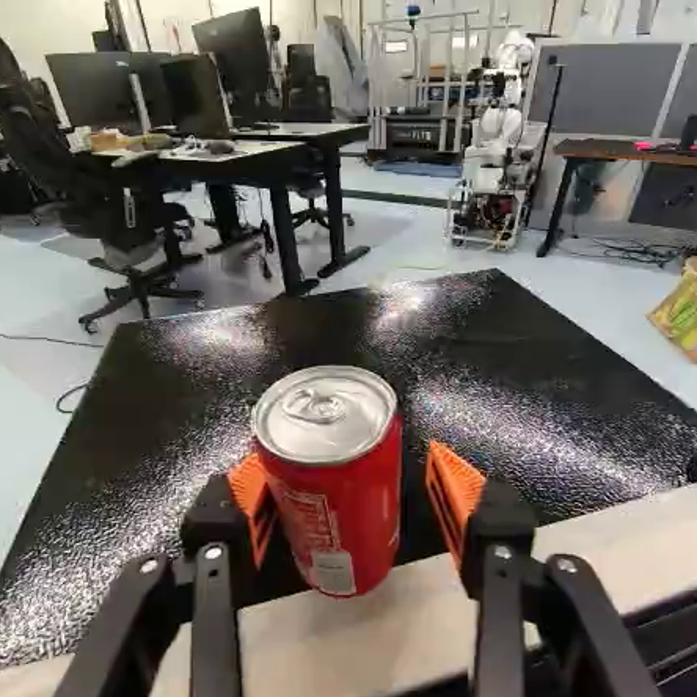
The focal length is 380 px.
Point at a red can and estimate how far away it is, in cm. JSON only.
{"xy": [350, 526], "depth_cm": 14.7}
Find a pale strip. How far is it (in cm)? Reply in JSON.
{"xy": [642, 558], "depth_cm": 19.6}
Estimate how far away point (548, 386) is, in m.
0.310
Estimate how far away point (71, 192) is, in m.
1.525
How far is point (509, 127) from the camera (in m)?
2.306
